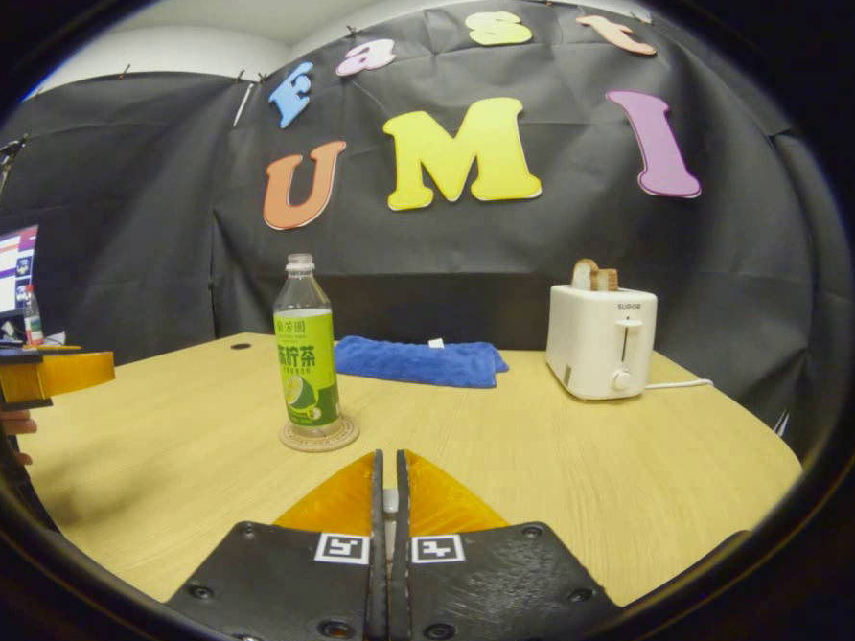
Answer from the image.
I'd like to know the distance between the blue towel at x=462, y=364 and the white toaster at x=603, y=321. 27 centimetres
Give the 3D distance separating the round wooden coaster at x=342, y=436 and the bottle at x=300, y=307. 16 centimetres
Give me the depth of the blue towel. 55 centimetres
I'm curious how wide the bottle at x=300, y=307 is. 6 centimetres
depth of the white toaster 34 centimetres
